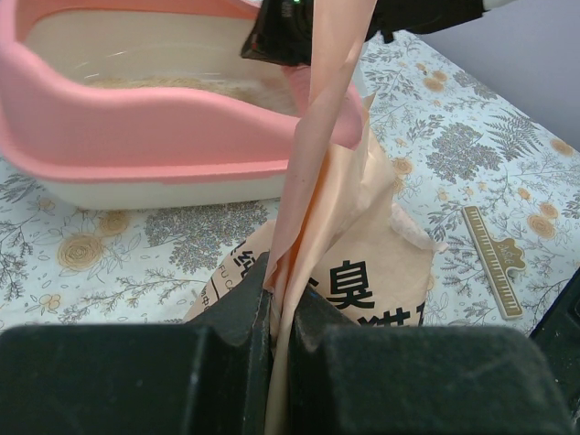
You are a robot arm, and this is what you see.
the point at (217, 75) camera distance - 50.3cm
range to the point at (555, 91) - 64.6cm
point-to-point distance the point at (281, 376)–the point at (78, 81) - 48.2cm
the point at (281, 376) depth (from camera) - 8.6cm
